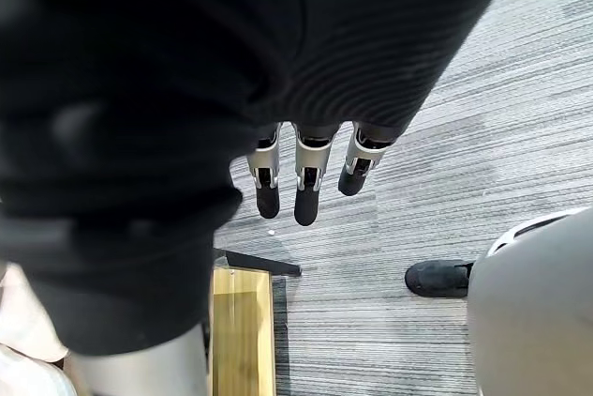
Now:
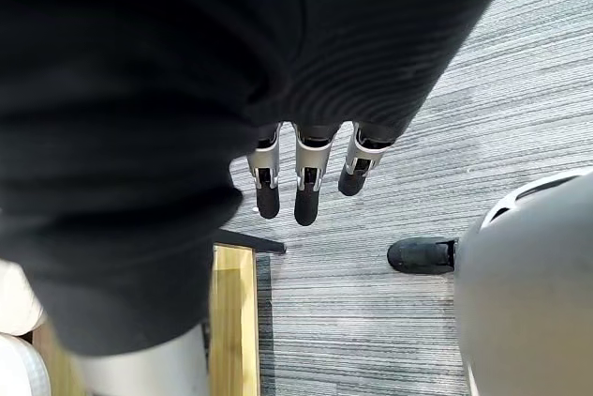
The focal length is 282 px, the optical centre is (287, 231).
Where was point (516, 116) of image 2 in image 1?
[530, 140]
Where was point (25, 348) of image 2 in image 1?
[58, 375]
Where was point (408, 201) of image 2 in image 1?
[425, 224]
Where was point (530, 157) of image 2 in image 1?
[547, 180]
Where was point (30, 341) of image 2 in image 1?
[61, 367]
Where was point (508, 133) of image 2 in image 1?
[522, 157]
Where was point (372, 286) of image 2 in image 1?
[390, 310]
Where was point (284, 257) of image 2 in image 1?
[299, 280]
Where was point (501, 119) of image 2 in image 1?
[515, 143]
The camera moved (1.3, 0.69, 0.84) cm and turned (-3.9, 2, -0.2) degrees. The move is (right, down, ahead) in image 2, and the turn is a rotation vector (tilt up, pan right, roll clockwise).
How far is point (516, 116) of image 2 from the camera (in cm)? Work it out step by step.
Match in image 1: (530, 140)
Lens distortion: small
With the camera's turn undone = (530, 140) rotated by (3.9, -2, 0.2) degrees = (519, 122)
Disparity in y = 122 - 116 = 6 px, too small to triangulate
Estimated depth: about 49.0 cm
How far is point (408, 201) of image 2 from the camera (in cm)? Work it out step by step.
Match in image 1: (425, 224)
Lens distortion: small
With the camera's turn undone = (425, 224) rotated by (3.9, -2, 0.2) degrees = (414, 205)
Disparity in x = 414 - 408 = 6 px, too small to triangulate
Estimated depth: about 54.3 cm
